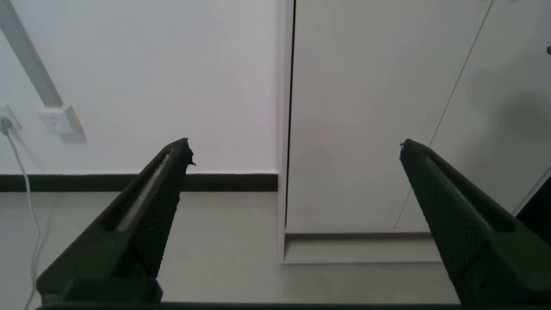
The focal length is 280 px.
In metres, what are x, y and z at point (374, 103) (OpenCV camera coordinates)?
(0.130, -0.069, 0.358)

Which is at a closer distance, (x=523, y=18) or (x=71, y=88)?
(x=523, y=18)

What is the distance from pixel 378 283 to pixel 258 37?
53.4 cm

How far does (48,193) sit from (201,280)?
1.596 feet

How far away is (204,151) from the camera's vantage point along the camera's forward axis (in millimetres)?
657

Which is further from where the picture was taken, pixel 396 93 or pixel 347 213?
pixel 347 213

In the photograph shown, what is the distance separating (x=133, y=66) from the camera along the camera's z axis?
546mm

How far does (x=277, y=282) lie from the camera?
554 mm

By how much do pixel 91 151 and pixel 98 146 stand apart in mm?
23

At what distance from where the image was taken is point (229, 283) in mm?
550

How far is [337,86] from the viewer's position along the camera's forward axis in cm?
34.2

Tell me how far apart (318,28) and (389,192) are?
0.941ft

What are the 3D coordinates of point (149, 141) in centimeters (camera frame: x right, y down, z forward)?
(-28.2, -3.6, 64.1)

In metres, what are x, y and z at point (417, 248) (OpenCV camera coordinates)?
(0.318, 0.199, 0.603)

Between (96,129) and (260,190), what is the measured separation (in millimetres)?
401

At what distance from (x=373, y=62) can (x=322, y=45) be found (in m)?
0.065

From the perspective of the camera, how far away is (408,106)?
36.2 centimetres

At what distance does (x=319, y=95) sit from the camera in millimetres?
348

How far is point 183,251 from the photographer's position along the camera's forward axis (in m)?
0.599

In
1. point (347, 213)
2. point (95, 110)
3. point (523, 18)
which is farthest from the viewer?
point (95, 110)

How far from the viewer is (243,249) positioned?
60.5 centimetres

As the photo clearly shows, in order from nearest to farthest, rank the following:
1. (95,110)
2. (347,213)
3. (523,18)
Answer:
(523,18), (347,213), (95,110)

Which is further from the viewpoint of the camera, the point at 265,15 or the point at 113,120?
the point at 113,120
